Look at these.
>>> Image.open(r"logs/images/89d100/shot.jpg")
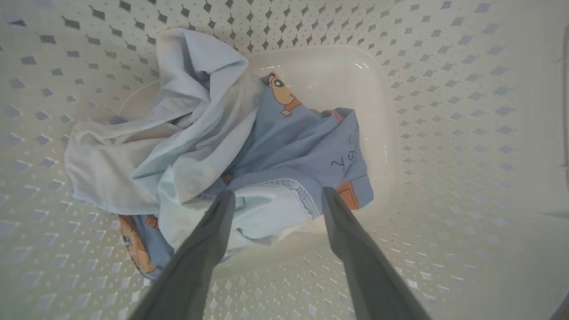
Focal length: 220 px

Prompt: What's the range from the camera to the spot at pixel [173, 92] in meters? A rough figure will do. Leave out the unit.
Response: 0.14

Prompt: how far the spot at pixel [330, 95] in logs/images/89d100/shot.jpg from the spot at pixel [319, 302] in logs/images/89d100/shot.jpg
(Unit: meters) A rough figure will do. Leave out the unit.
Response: 0.17

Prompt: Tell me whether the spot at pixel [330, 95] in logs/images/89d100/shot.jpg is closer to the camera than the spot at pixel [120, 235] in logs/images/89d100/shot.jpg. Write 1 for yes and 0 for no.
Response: 0

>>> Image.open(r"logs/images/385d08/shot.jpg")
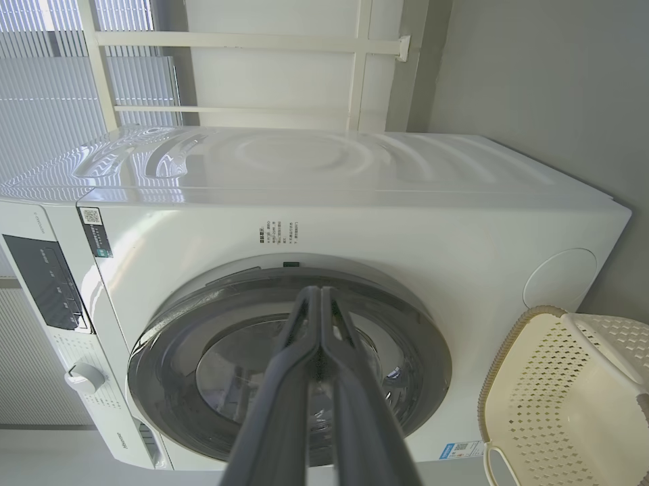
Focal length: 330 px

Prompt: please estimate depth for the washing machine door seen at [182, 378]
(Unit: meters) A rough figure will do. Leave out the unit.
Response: 0.47

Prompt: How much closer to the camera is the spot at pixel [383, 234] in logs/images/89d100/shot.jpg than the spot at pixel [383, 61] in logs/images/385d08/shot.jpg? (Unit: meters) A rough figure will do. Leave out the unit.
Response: 0.88

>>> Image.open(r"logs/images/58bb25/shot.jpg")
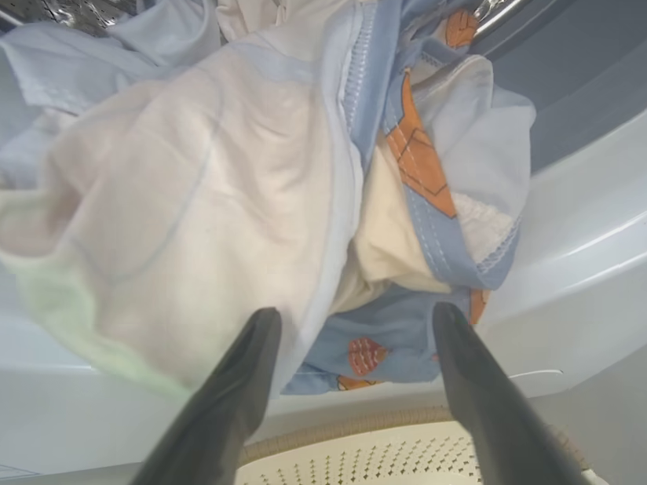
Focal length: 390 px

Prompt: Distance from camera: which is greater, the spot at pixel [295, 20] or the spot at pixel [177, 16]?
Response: spot at pixel [177, 16]

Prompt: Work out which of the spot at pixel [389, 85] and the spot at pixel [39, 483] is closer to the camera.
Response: spot at pixel [389, 85]

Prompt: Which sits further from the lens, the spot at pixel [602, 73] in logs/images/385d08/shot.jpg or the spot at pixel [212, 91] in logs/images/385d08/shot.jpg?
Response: spot at pixel [212, 91] in logs/images/385d08/shot.jpg

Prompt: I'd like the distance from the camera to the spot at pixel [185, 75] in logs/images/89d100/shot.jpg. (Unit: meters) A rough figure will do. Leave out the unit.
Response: 0.13

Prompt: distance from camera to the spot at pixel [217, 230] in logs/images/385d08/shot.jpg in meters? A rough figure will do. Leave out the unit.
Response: 0.38

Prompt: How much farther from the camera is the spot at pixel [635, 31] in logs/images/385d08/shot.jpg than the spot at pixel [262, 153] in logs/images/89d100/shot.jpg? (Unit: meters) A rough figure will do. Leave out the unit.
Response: 0.27

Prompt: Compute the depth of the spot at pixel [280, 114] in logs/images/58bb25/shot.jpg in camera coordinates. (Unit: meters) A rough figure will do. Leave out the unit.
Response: 0.12

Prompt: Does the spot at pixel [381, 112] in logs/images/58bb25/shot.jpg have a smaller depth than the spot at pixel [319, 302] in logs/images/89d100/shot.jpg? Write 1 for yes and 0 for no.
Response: 1

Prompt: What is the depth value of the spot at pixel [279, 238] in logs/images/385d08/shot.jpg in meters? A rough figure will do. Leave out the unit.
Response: 0.39

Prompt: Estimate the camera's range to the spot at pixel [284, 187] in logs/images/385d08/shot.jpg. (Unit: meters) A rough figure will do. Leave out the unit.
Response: 0.42

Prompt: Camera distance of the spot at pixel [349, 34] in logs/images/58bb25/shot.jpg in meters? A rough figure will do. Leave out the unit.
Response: 0.12

